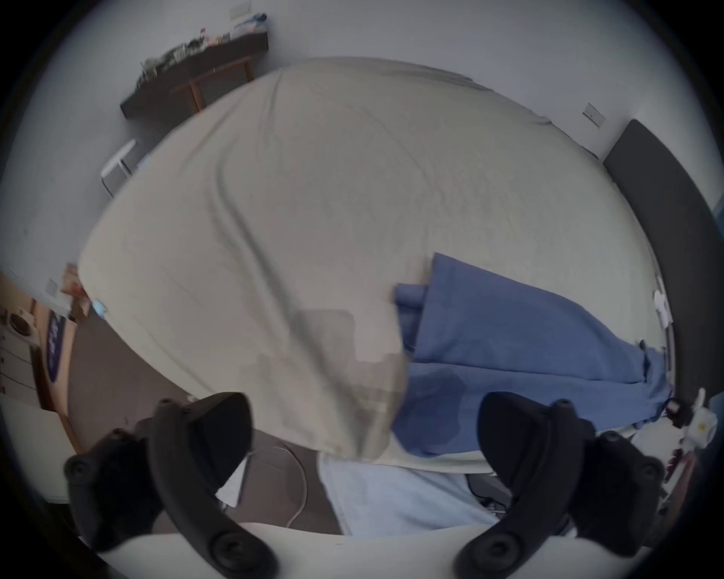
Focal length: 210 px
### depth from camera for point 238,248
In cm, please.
22.4 cm

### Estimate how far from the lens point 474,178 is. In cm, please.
29.7 cm

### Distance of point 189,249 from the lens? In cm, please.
22.0 cm

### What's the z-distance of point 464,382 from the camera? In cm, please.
17.0 cm

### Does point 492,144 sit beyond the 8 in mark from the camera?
yes

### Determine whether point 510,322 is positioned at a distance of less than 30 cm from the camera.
yes

